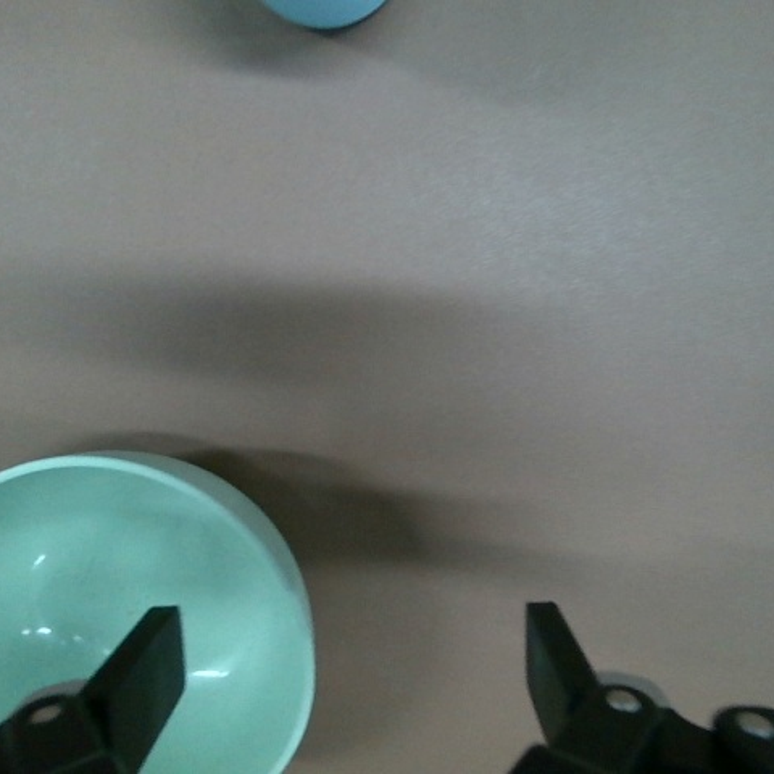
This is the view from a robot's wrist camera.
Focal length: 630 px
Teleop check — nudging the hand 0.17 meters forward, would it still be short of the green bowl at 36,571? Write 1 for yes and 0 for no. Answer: 0
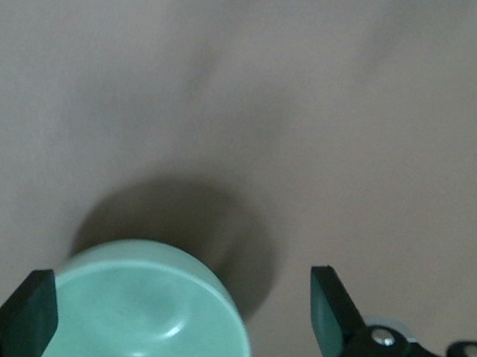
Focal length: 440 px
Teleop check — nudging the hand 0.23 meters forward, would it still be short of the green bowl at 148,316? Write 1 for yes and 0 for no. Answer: 0
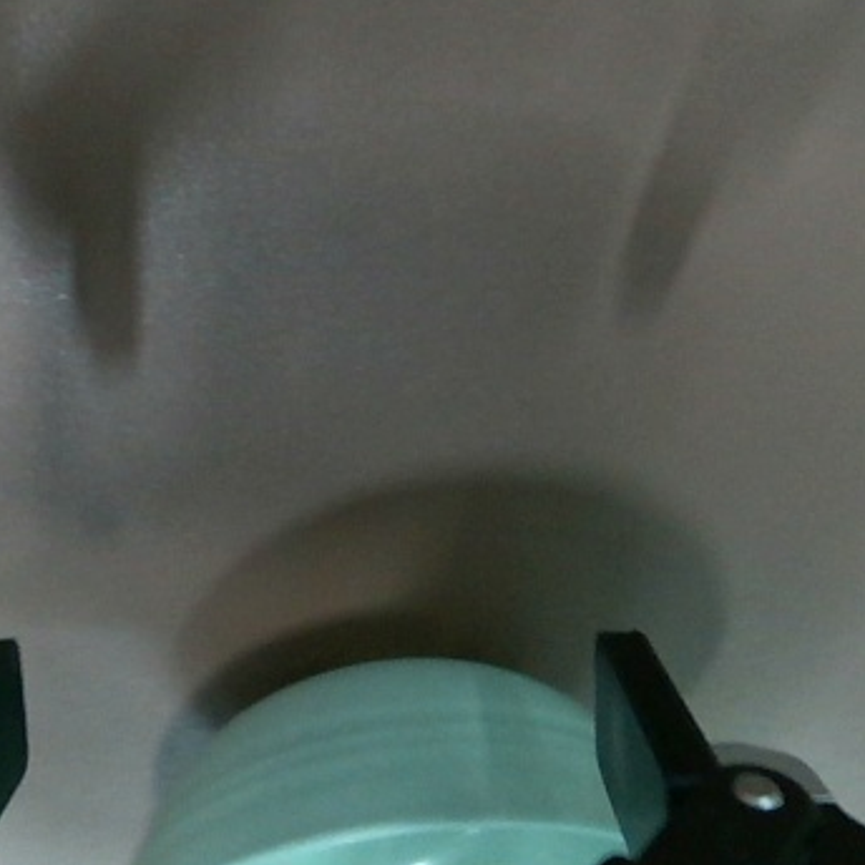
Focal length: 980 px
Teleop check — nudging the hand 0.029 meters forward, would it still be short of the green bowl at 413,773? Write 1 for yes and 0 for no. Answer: 0
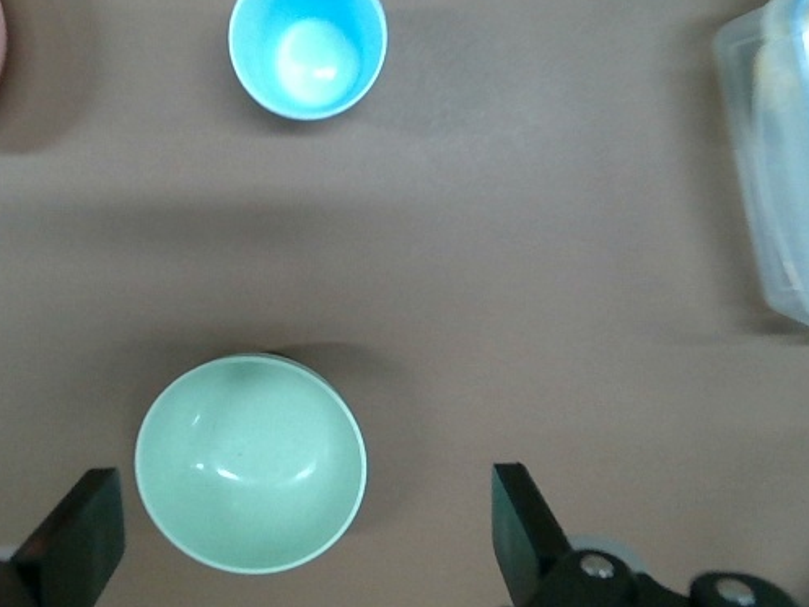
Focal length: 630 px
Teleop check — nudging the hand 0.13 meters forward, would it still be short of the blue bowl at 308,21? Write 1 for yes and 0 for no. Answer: 1
